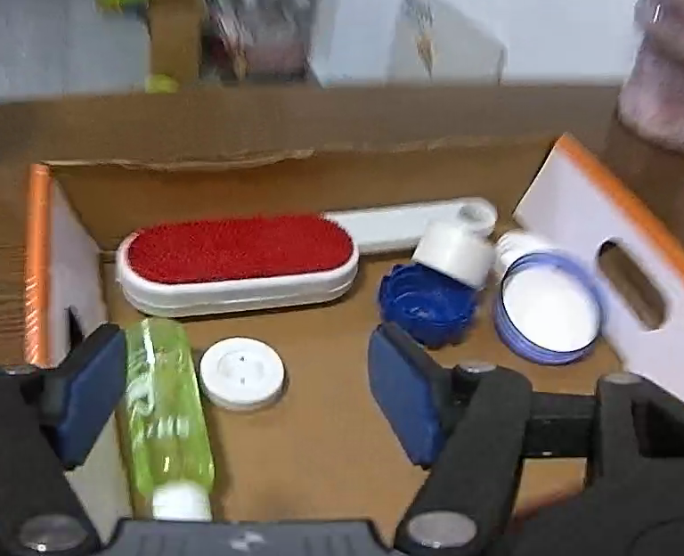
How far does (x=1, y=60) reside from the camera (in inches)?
81.96

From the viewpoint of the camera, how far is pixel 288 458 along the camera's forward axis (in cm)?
29.7

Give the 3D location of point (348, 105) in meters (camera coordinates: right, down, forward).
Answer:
(0.007, -0.146, 0.557)

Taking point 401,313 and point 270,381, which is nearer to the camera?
point 270,381

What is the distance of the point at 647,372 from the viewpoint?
35.6 centimetres

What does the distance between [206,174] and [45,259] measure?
0.370 ft

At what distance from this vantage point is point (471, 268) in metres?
0.37

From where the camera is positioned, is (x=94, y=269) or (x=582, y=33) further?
(x=582, y=33)

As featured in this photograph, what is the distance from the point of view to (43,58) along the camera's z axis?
2.13 metres

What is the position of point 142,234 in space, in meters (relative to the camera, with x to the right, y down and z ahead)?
(-0.106, -0.022, 0.345)

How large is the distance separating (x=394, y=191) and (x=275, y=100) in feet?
0.64

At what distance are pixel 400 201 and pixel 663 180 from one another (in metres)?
0.30

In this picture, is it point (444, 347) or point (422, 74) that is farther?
point (422, 74)

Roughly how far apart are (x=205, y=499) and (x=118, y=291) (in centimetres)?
14.3

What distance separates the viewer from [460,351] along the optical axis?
362 mm

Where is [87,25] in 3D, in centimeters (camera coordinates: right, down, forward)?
(-100.8, -99.8, 238.1)

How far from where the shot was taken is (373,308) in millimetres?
375

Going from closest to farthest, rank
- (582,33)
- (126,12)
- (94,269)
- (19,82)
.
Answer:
(94,269) < (582,33) < (19,82) < (126,12)

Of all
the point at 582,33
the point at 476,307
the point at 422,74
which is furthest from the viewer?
the point at 422,74

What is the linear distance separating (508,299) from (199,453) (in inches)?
8.24

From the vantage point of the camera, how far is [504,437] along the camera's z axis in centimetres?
8.8

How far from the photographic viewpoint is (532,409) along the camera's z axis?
0.10m

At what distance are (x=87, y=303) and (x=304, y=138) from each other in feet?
0.84
